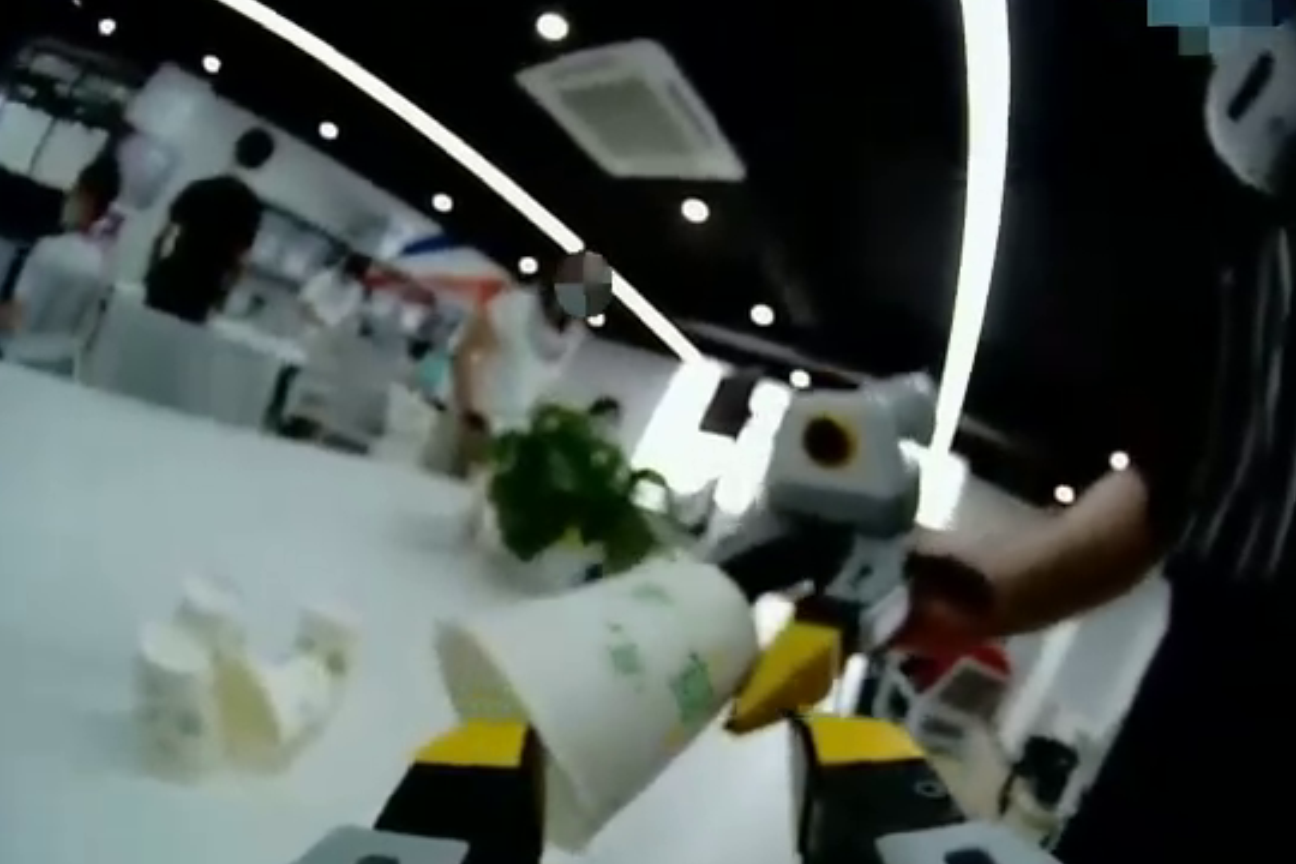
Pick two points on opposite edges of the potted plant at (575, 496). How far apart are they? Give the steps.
Physical span ≈ 24.9 cm
Edge pixels: (514, 558), (620, 452)
Apparent span = √((620 - 514)² + (558 - 452)²) = 150 px
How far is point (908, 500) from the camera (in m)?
0.228
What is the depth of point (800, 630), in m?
0.176
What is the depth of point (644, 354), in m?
6.189
